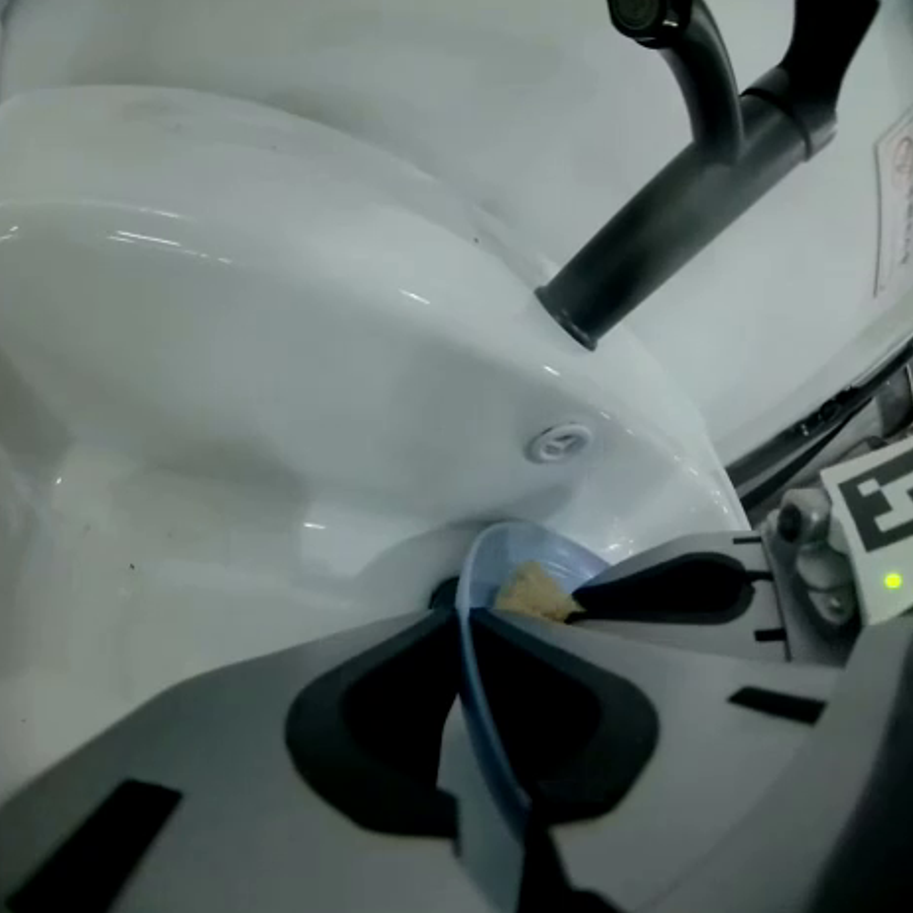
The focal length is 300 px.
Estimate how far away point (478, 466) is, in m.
0.142
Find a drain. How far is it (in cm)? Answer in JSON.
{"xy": [557, 444], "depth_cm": 13.9}
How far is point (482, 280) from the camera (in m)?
0.109
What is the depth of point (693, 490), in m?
0.225
